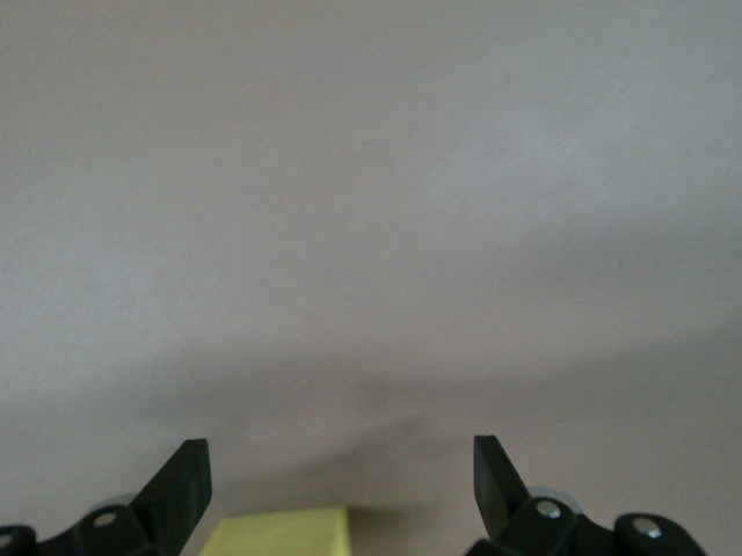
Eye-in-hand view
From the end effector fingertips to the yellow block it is 79 millimetres.
